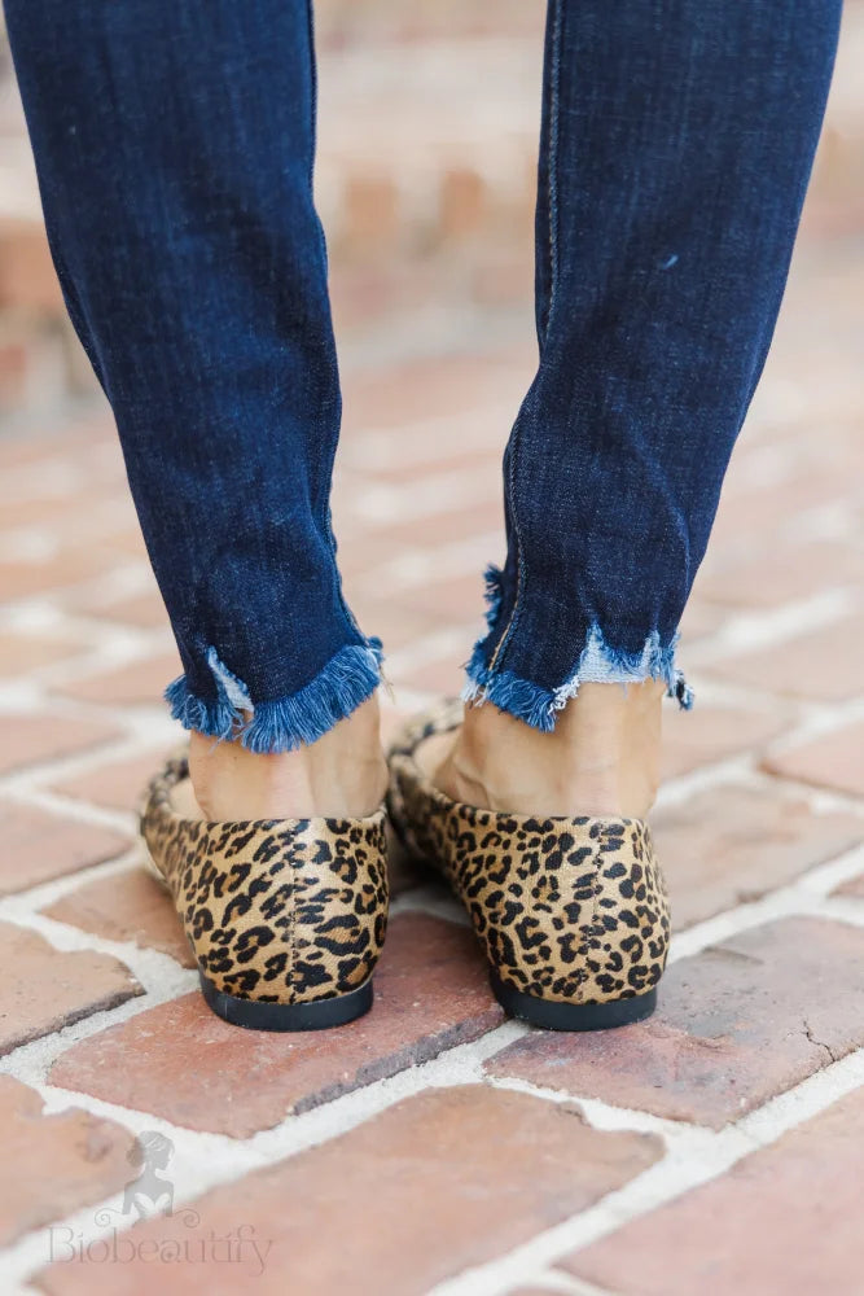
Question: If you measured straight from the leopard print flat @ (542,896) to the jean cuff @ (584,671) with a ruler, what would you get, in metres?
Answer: 0.09 m

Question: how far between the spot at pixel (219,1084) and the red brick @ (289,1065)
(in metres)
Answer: 0.03 m

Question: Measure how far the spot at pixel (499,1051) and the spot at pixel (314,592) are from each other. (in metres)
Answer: 0.20 m

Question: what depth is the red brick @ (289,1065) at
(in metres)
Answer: 0.92 m

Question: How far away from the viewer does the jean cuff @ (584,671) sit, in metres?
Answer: 0.92 m

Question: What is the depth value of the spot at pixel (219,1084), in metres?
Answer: 0.91 m

